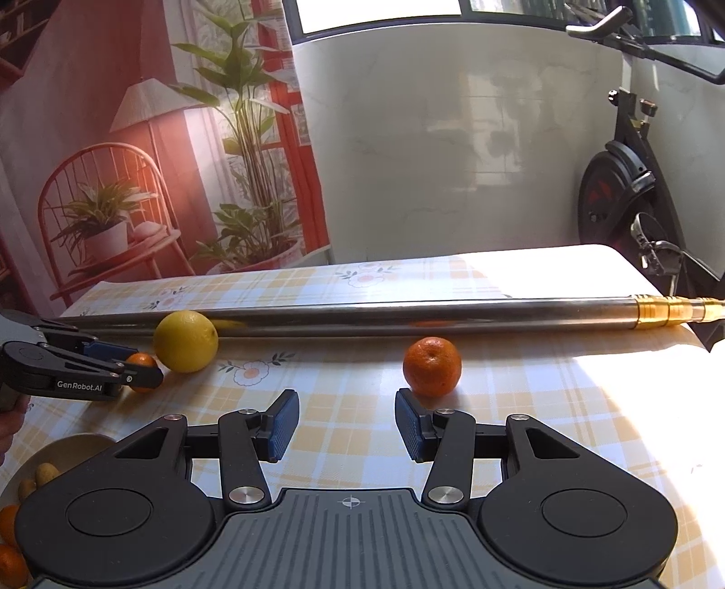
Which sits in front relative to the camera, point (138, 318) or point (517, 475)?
point (517, 475)

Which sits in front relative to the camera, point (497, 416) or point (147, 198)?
point (497, 416)

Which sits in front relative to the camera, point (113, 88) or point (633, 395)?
point (633, 395)

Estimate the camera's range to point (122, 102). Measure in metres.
0.628 m

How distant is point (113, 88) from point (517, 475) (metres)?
1.080 m

